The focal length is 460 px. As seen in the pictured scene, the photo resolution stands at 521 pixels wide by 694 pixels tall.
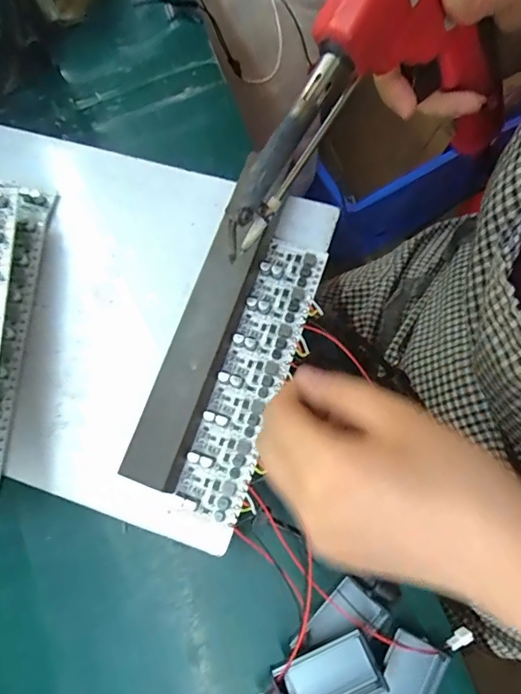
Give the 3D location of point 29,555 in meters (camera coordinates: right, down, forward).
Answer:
(-0.144, 0.131, 0.273)

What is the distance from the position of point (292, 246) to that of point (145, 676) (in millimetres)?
269

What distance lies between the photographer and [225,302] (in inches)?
10.19

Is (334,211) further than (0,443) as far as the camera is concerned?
Yes

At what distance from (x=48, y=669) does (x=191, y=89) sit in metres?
0.419

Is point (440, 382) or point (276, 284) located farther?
point (440, 382)

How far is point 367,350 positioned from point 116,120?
28.2 centimetres

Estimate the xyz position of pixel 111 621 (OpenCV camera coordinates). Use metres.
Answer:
(-0.090, 0.165, 0.261)

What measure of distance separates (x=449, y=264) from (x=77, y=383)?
0.329 meters

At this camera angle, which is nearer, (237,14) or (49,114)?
(49,114)

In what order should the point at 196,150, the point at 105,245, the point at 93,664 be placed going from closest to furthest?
the point at 93,664 < the point at 105,245 < the point at 196,150

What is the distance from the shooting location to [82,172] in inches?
12.42

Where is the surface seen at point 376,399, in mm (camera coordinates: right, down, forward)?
(49, 22, 191)

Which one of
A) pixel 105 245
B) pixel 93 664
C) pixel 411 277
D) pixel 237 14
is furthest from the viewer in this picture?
pixel 237 14

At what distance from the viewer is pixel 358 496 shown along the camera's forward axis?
0.163m

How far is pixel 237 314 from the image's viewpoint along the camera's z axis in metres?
0.263

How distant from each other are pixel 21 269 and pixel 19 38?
214 millimetres

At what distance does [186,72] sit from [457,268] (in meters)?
0.274

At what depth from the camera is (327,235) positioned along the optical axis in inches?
11.40

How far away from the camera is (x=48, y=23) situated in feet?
1.282

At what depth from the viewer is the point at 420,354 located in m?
0.366

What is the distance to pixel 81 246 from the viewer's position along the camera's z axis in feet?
1.023

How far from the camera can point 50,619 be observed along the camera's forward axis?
0.264 m
